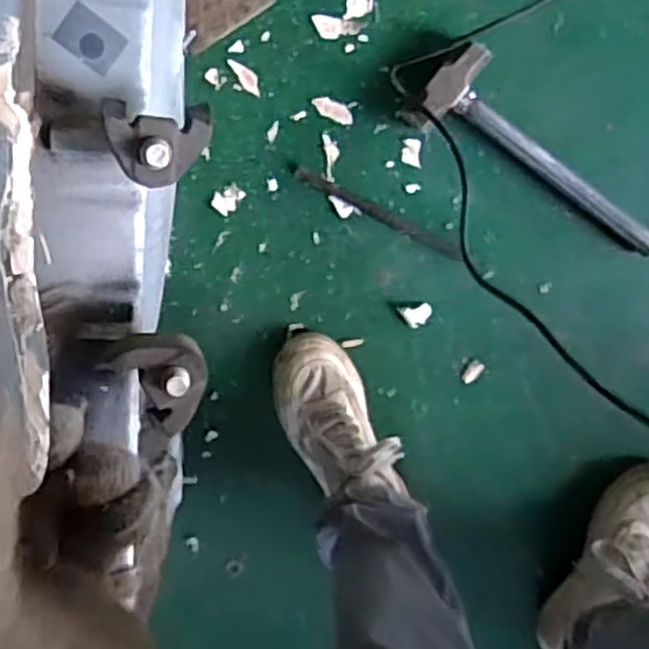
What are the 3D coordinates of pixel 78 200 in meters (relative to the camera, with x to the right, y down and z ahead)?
(-0.138, -0.069, 0.425)

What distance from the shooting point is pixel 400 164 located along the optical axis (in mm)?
923

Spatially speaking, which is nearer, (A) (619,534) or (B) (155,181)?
(B) (155,181)

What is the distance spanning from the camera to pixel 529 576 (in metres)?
1.00

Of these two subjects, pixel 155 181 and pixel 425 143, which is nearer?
pixel 155 181

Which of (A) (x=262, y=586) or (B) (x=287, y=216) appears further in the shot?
(A) (x=262, y=586)

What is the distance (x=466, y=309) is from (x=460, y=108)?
0.23m

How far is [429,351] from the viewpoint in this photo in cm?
97.1

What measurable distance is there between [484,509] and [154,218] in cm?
58.3

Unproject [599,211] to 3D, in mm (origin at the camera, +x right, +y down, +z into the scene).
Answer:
(300, -131, 932)

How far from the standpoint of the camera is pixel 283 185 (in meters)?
0.92

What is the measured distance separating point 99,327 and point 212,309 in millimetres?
506

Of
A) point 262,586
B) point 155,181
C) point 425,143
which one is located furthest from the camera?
point 262,586

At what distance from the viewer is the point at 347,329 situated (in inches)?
38.03

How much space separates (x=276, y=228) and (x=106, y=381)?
1.639 ft

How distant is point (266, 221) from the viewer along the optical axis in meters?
0.93

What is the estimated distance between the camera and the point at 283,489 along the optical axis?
101.5cm

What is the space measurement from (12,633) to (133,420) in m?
0.28

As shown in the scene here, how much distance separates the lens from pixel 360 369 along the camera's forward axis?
0.98 metres

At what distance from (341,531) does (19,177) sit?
0.68 meters

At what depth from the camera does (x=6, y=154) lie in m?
0.21

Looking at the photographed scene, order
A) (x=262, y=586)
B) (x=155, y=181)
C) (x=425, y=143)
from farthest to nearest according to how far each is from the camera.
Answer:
(x=262, y=586)
(x=425, y=143)
(x=155, y=181)

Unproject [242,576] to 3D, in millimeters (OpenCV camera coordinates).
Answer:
(-111, 322, 1061)
